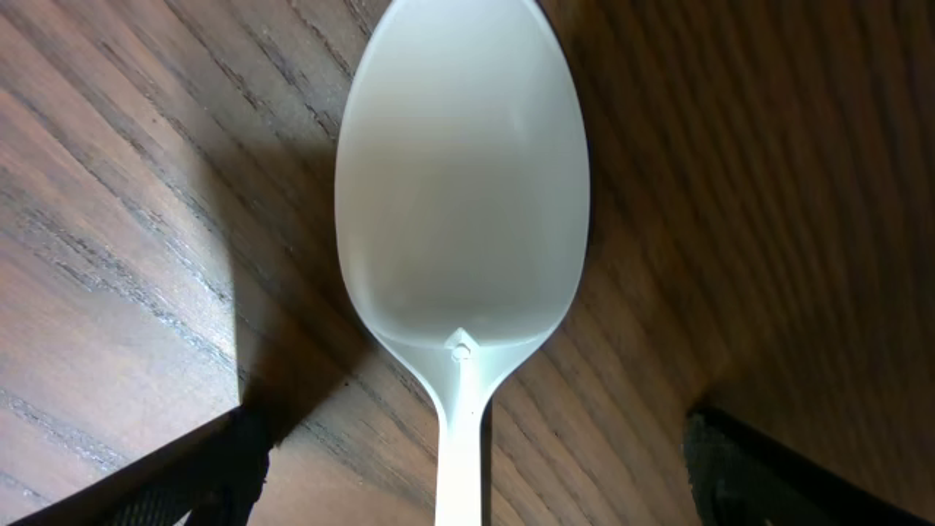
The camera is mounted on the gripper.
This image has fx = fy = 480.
What's the left-right, up-down, front-back correction to get the jaws on the white spoon at column 462, row 181?
A) left: 0.0 inches, down: 2.0 inches, back: 0.0 inches
B) left: 0.0 inches, up: 2.0 inches, back: 0.0 inches
B
